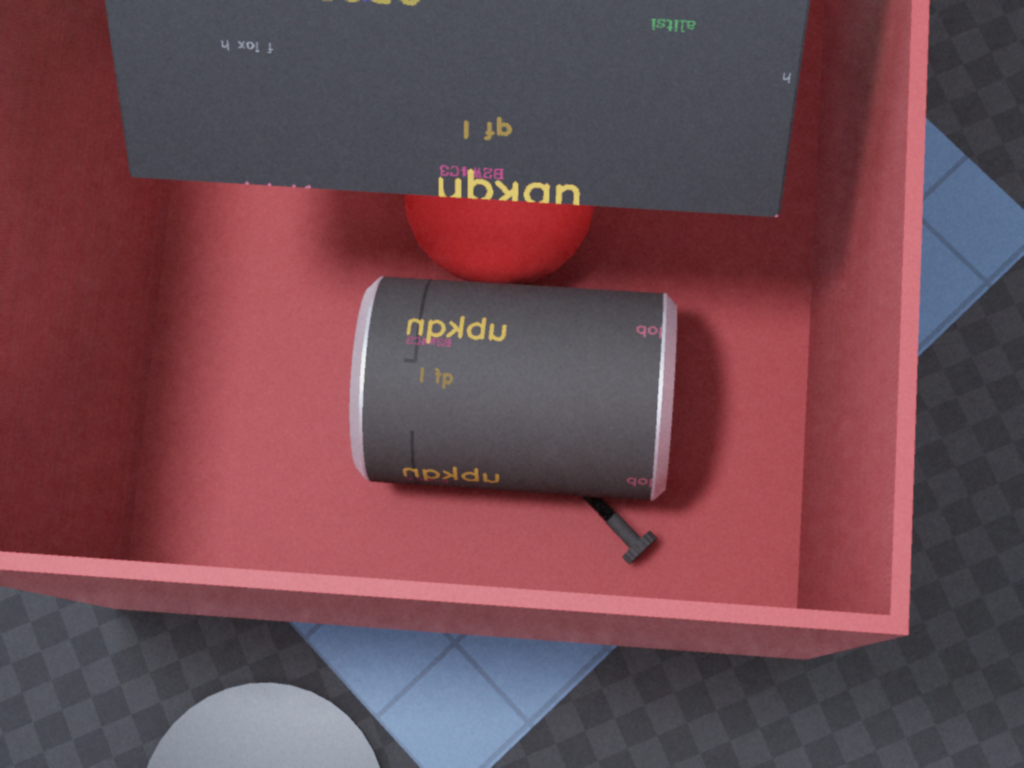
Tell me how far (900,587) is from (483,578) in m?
0.25

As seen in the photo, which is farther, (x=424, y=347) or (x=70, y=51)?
(x=424, y=347)

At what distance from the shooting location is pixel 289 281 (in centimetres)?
67.2

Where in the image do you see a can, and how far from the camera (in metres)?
(513, 387), 0.584 metres

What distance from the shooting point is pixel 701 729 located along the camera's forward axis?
0.64 m

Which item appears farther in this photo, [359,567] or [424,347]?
[359,567]

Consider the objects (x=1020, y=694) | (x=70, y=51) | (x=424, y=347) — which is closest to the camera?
(x=70, y=51)

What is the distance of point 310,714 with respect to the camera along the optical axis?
2.098 feet

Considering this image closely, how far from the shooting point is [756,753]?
2.075 ft

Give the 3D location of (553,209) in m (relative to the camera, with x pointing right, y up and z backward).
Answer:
(0.014, 0.061, -0.605)

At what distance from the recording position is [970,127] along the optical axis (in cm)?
67.1

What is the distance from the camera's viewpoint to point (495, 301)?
59.9 centimetres

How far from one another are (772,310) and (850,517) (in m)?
0.17

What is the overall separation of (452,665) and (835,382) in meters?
0.18

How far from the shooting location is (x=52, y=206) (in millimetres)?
545

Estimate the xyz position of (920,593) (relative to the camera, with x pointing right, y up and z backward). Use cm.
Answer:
(15.1, -7.7, -64.0)

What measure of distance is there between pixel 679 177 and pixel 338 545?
23.5 cm

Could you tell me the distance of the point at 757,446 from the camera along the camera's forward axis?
65.0 cm
